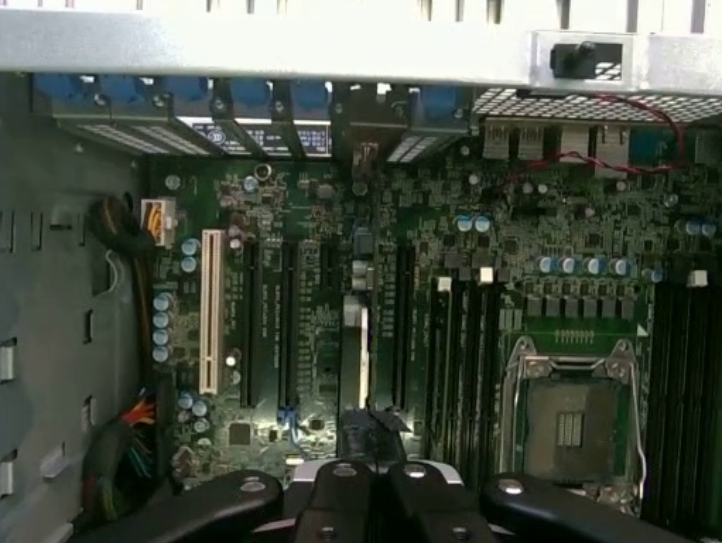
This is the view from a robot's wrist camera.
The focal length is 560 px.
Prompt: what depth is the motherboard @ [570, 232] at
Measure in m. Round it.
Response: 0.31 m

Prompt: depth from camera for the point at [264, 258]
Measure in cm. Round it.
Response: 30 cm

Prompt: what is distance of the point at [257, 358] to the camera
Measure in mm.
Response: 298 mm

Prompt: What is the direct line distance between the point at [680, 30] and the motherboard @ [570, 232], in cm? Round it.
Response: 14 cm

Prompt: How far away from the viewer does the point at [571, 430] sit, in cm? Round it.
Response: 31 cm

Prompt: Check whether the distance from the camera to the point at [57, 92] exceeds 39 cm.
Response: nope

